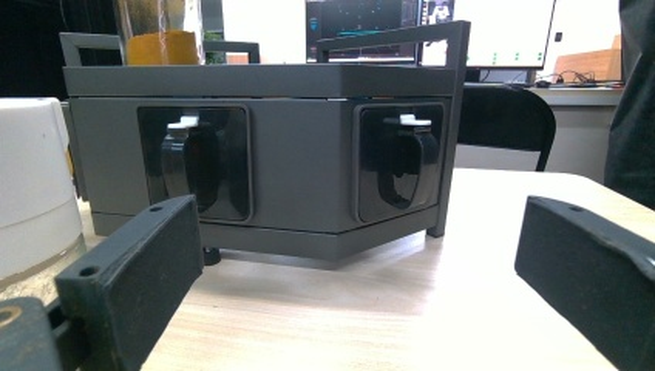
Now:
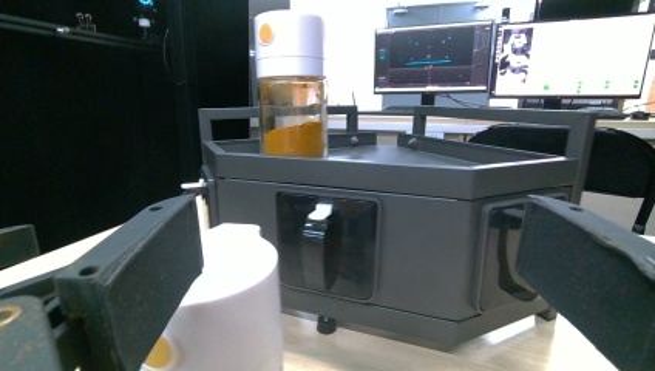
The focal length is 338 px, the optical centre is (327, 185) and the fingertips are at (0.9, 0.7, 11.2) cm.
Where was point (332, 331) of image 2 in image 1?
[217, 262]
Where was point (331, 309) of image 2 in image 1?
[211, 237]
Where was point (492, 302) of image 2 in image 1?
[371, 211]
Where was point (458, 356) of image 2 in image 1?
[342, 272]
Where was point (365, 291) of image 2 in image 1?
[242, 211]
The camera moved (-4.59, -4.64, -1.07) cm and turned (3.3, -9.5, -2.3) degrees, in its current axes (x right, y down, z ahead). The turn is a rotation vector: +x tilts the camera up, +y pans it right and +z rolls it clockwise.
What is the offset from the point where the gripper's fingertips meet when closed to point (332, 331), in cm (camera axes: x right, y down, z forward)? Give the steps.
In image 1: (217, 262)
Lens distortion: small
With the camera's turn undone = (217, 262) rotated by (-3.3, 9.5, 2.3) degrees = (272, 276)
Shift in x = 272 - 332 = -60 px
Pixels from centre = 272 - 327 = -55 px
Depth = (focal length * move right - pixels from centre * move ahead) / shift = (338 * (-4.59) - (-55) * (-1.07)) / (-60) = (-1551.42 - 58.85) / (-60) = -1610.27 / (-60) = 26.8 cm
Right of the camera ~ 0.5 cm
Down from the camera ~ 11.7 cm
From the fingertips = (right, down, depth) - fingertips = (0.5, 11.7, 26.8) - (0.9, 0.7, 11.2) = (-0.4, 11.0, 15.6) cm
If I closed now, would that point be between the fingertips? no
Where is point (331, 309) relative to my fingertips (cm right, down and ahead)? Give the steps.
In image 1: (211, 237)
Lens distortion: small
With the camera's turn undone = (211, 237) rotated by (-3.3, 9.5, 2.3) degrees = (268, 251)
Shift in x = 268 - 331 = -63 px
Pixels from centre = 268 - 327 = -59 px
Depth = (focal length * move right - pixels from centre * move ahead) / shift = (338 * (-4.59) - (-59) * (-1.07)) / (-63) = (-1551.42 - 63.13) / (-63) = -1614.55 / (-63) = 25.6 cm
Right of the camera = (x - centre x) * depth / focal length = (331 - 327) * 25.6 / 338 = 0.3 cm
Down from the camera = (y - centre y) * depth / focal length = (309 - 185) * 25.6 / 338 = 9.4 cm
From the fingertips = (right, down, depth) - fingertips = (0.3, 9.4, 25.6) - (0.9, 0.7, 11.2) = (-0.6, 8.7, 14.4) cm
If I closed now, would that point be between the fingertips? no
